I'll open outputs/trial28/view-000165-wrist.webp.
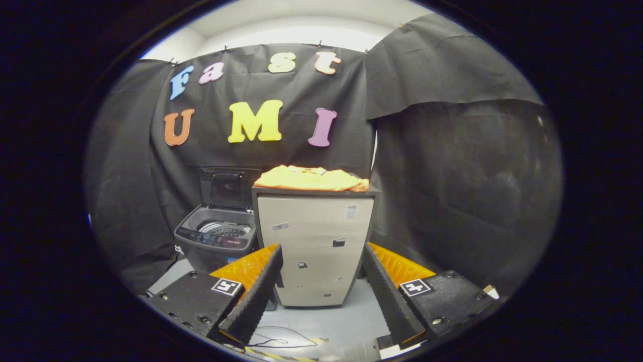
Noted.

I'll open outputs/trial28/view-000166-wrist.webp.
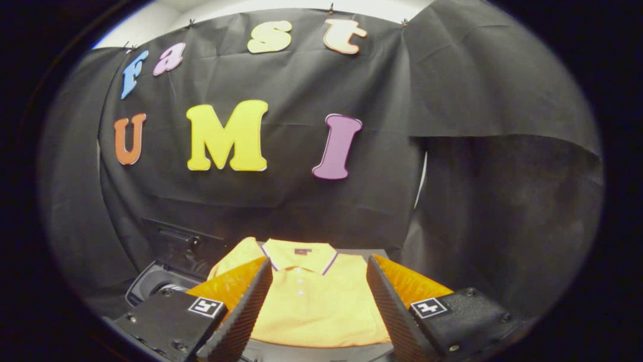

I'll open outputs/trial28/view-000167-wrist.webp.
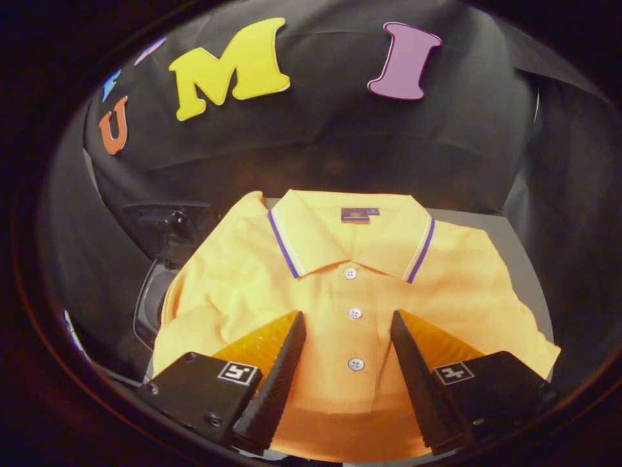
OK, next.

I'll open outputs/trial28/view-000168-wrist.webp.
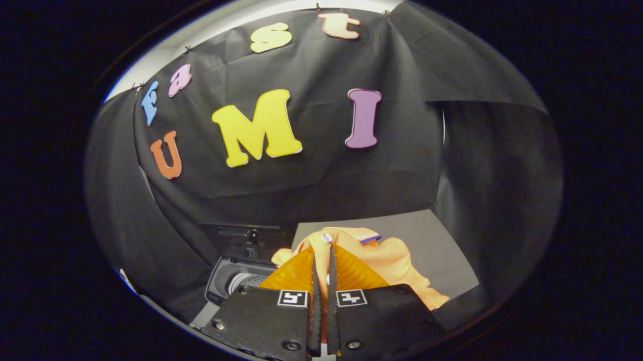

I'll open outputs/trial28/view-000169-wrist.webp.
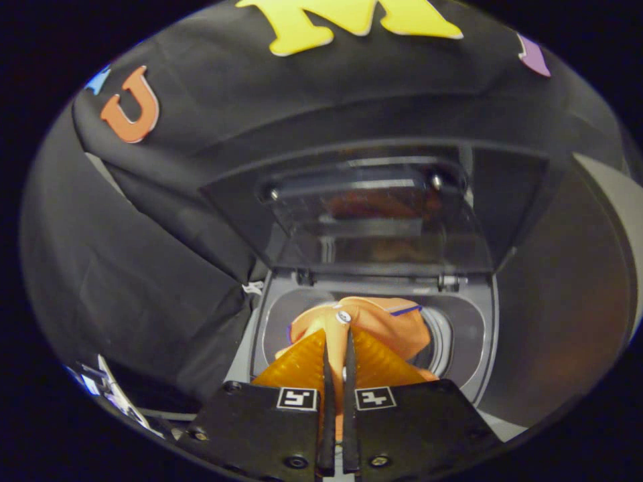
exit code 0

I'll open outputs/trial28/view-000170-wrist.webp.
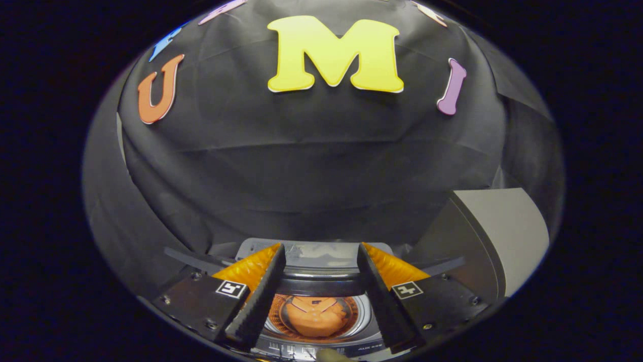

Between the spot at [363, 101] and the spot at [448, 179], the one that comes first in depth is the spot at [363, 101].
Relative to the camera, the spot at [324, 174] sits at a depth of 506 mm.
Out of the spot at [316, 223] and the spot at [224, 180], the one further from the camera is the spot at [316, 223].
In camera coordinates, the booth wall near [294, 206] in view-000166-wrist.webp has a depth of 793 mm.
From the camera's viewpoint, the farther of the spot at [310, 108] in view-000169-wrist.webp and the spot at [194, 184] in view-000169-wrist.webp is the spot at [194, 184] in view-000169-wrist.webp.
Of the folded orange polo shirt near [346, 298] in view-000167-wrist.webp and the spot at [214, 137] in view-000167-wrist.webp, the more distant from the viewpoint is the spot at [214, 137] in view-000167-wrist.webp.
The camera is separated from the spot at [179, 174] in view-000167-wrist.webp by 637 mm.
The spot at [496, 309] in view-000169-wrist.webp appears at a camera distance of 211 mm.
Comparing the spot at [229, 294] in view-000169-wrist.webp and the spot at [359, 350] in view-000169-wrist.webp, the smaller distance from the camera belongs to the spot at [359, 350] in view-000169-wrist.webp.
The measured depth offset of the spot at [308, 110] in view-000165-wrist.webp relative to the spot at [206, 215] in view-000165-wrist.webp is 302 mm.
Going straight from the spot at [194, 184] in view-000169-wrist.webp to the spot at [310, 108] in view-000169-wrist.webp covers 455 mm.
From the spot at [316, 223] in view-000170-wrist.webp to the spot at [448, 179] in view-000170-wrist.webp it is 629 mm.
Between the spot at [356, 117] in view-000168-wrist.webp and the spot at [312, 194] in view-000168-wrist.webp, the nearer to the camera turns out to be the spot at [356, 117] in view-000168-wrist.webp.
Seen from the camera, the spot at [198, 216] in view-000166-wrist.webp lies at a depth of 754 mm.
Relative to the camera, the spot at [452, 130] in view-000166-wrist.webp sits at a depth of 502 mm.
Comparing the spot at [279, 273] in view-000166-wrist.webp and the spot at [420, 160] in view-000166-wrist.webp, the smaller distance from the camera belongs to the spot at [279, 273] in view-000166-wrist.webp.
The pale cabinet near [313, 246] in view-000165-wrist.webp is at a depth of 527 mm.
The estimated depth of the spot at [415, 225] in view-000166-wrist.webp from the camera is 787 mm.
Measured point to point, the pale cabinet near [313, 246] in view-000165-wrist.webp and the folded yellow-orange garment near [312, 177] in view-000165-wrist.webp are 274 mm apart.
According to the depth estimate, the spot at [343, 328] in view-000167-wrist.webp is 120 mm from the camera.
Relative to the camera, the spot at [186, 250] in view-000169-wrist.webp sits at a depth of 777 mm.
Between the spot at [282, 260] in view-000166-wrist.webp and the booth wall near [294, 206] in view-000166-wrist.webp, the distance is 457 mm.
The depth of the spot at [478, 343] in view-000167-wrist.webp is 86 mm.
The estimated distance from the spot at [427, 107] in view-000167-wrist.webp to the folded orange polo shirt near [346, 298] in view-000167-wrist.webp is 563 mm.
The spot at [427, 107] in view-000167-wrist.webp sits 381 mm from the camera.
